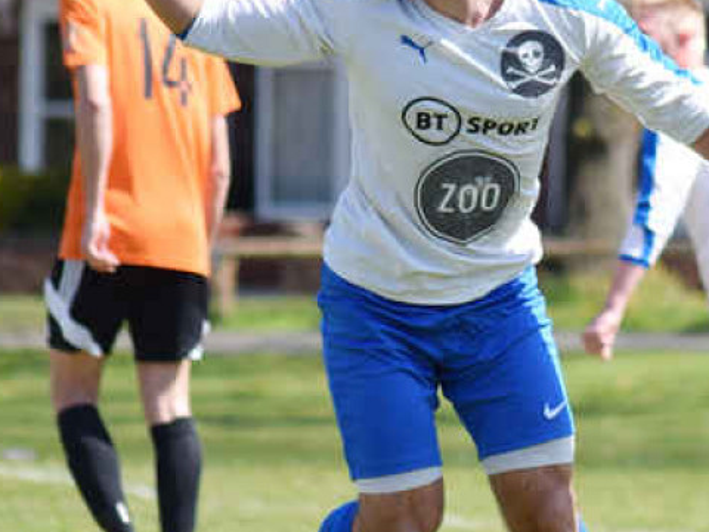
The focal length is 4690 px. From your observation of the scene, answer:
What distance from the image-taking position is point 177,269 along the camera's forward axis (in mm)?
14797

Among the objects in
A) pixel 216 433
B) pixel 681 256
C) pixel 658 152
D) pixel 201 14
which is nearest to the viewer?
pixel 201 14

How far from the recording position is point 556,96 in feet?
34.1

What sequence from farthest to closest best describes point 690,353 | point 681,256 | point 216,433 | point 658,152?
point 681,256 → point 690,353 → point 216,433 → point 658,152

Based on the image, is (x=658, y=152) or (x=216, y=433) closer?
(x=658, y=152)

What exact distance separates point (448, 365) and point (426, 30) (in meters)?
0.86

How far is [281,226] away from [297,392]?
25.5 m

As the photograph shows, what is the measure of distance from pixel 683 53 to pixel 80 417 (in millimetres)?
2355

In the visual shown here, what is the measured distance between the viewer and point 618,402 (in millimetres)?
35436

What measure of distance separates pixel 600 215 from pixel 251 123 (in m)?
16.0

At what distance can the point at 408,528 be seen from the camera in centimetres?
1046

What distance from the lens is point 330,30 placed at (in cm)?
1009

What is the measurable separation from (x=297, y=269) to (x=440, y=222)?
48.8 meters

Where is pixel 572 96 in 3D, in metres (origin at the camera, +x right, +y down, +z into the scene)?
(2.49, -1.93, 53.55)

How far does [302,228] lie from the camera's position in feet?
201

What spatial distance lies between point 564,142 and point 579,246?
43.1 ft

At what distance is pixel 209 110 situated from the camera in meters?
15.4

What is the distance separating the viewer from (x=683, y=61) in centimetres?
1568

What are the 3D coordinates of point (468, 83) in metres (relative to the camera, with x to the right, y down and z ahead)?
(0.24, -0.39, 10.03)

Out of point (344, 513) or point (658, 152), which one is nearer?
point (344, 513)

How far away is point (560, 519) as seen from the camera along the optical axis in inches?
411

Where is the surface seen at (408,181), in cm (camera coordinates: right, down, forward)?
(12, -18, 1021)

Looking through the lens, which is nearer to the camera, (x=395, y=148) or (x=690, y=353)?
(x=395, y=148)
